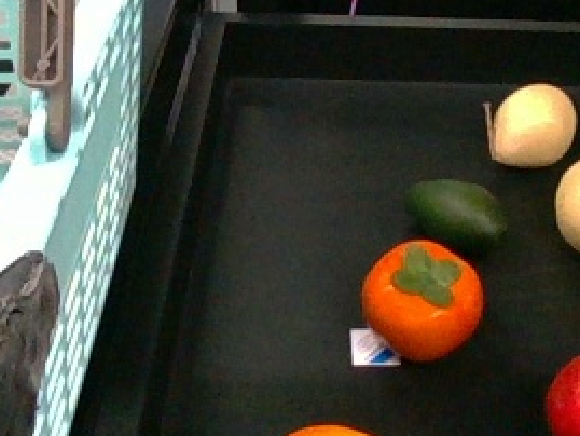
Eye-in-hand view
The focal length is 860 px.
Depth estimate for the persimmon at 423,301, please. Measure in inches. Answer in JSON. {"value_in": 23.8}
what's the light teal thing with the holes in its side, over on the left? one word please basket
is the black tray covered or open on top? open on top
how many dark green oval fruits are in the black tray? just one
